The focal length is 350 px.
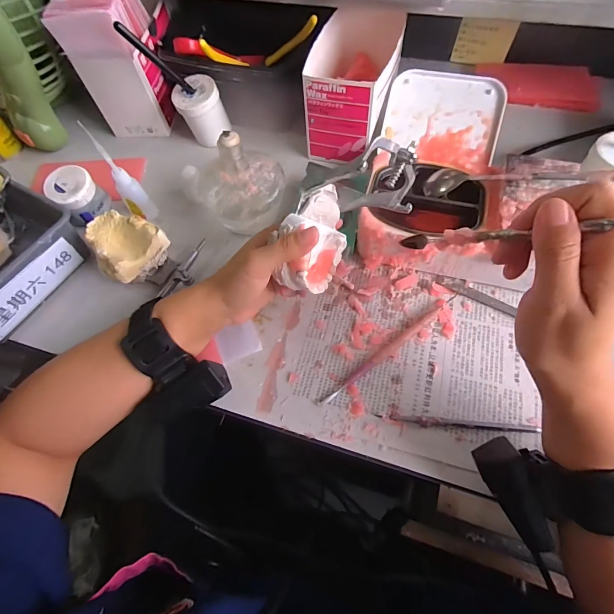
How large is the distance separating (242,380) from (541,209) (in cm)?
26.4

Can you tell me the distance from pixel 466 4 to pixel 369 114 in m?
0.138

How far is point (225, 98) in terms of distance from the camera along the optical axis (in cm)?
45.9

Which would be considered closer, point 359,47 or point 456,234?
point 456,234

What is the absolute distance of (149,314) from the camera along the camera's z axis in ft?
0.966

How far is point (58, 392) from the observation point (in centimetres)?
28.8

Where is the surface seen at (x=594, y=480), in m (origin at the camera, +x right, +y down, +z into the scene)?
(0.174, 0.104, 0.210)

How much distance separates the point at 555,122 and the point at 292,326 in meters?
0.442

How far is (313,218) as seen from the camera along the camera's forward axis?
297 millimetres

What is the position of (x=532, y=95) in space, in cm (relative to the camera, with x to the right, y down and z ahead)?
(31.2, -29.2, 48.3)

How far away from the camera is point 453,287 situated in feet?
1.167

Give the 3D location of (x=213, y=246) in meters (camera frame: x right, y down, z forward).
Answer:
(-0.107, -0.069, 0.398)

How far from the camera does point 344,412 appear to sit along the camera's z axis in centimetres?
31.0

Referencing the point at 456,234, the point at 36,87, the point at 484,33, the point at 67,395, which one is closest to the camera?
the point at 456,234

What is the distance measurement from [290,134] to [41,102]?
0.326m

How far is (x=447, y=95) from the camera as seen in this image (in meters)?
0.396

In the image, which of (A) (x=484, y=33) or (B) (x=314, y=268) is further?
(A) (x=484, y=33)

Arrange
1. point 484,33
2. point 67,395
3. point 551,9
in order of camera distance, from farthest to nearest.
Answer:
point 484,33
point 551,9
point 67,395

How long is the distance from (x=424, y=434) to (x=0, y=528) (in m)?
0.313

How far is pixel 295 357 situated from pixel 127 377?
0.481 ft

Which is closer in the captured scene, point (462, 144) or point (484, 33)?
point (462, 144)

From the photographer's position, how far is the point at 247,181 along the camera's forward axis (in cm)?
35.4

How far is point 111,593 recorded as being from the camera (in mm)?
282
